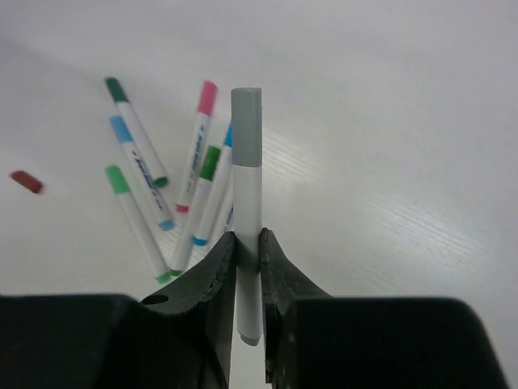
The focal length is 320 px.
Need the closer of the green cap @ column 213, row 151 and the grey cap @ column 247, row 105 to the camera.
the grey cap
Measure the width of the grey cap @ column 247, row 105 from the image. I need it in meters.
0.012 m
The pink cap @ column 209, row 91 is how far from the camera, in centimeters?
28.2 cm
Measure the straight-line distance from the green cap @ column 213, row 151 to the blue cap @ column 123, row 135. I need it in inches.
3.5 in
